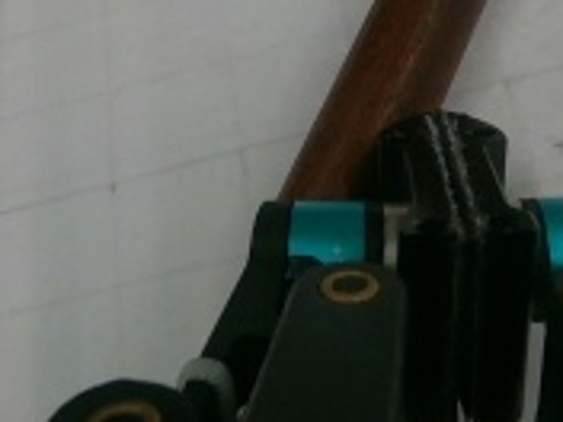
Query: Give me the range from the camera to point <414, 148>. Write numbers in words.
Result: Eight centimetres
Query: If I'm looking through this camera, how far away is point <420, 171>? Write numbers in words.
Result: Eight centimetres
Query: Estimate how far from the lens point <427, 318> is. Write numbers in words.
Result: Seven centimetres
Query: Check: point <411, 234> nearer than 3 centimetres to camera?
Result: Nope
